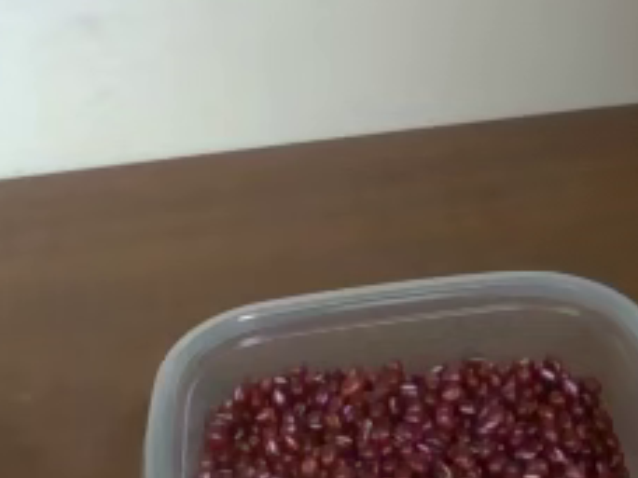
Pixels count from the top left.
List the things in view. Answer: Container, red beans, wooden surface, white wall
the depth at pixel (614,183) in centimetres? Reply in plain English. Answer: Pixel (614,183) sits about 54.1 cm away.
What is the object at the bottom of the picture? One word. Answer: Container
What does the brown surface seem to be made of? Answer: Wood
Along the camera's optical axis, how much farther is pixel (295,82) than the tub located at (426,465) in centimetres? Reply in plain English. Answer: The gap is 33.4 cm.
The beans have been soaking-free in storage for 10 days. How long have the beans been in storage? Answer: 10 days
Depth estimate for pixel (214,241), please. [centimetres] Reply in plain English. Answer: 52.1 cm, roughly.
